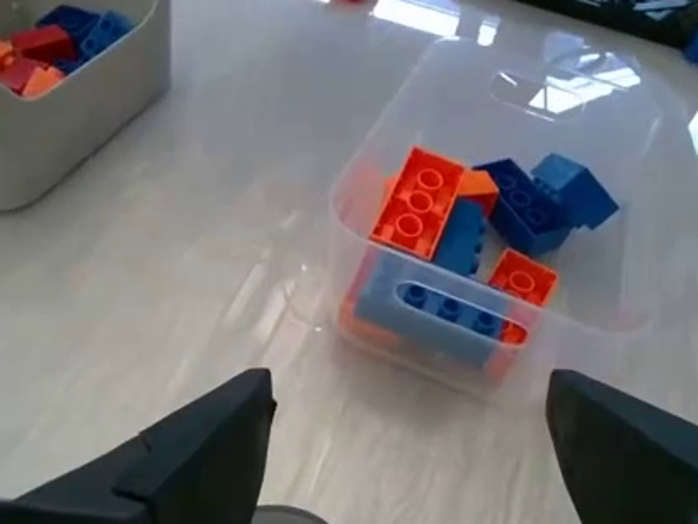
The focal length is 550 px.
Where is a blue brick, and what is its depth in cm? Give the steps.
Pixel: (567, 181)
Edges: (558, 203), (592, 174)
Size in pixels = √((592 - 558)² + (203 - 174)²) = 45 px
Physical size ≈ 2.3 cm
Distance = focal length × physical size / size in pixels = 550 × 2.3 / 45 = 28.1 cm
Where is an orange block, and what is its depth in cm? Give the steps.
Pixel: (416, 210)
Edges: (391, 191), (448, 214)
Size in pixels = √((448 - 391)² + (214 - 191)²) = 61 px
Physical size ≈ 3.1 cm
Distance = focal length × physical size / size in pixels = 550 × 3.1 / 61 = 28.0 cm
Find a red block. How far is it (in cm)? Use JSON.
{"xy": [45, 45], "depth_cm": 35.3}
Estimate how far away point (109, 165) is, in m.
0.341
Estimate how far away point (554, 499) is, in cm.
24.7
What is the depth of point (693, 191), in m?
0.407
